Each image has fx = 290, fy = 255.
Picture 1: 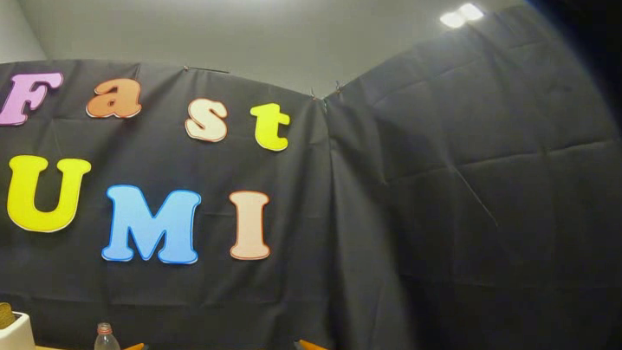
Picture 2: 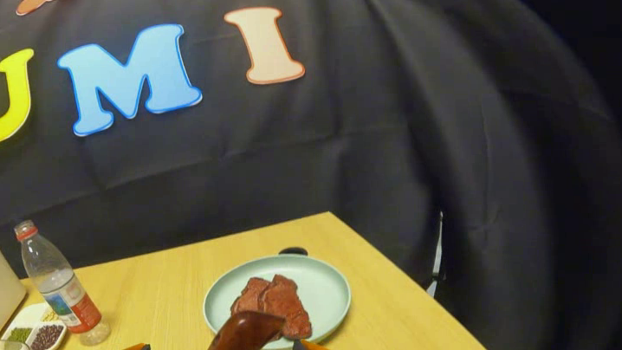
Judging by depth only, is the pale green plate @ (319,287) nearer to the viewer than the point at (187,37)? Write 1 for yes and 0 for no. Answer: 1
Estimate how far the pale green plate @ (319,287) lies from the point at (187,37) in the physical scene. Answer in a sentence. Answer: The distance separating the point at (187,37) and the pale green plate @ (319,287) is roughly 733 mm.
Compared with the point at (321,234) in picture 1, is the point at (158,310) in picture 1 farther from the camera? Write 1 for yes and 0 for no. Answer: 0
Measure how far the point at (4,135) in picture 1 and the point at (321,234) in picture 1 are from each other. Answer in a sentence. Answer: The estimated distance from the point at (321,234) in picture 1 to the point at (4,135) in picture 1 is 1457 mm.
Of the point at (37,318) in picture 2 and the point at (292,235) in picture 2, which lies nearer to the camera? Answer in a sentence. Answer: In the depth comparison of the point at (37,318) in picture 2 and the point at (292,235) in picture 2, the closer one is the point at (37,318) in picture 2.
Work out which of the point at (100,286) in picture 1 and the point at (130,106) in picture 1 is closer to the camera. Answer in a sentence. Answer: Of the point at (100,286) in picture 1 and the point at (130,106) in picture 1, the shallower in depth is the point at (100,286) in picture 1.
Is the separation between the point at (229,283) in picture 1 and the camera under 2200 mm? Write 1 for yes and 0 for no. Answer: 1
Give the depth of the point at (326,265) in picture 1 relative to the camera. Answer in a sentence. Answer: The distance between the lens and the point at (326,265) in picture 1 is 1133 mm.
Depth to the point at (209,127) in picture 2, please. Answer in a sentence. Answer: Along the camera's viewing axis, the point at (209,127) in picture 2 is 662 mm out.
